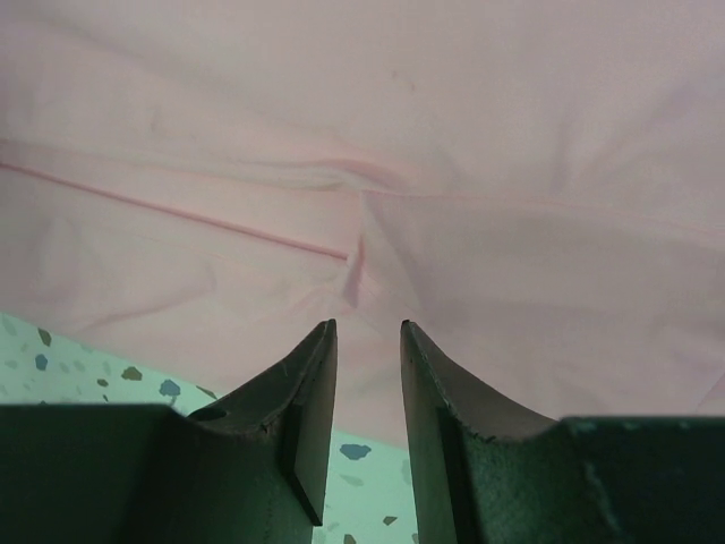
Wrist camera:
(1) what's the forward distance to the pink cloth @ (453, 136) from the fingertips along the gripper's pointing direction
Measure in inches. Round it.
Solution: 4 inches
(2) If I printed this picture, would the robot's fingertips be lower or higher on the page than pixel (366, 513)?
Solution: higher
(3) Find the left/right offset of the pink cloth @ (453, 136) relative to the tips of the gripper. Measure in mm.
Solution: right: 39 millimeters
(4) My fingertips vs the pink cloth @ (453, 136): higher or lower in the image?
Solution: lower
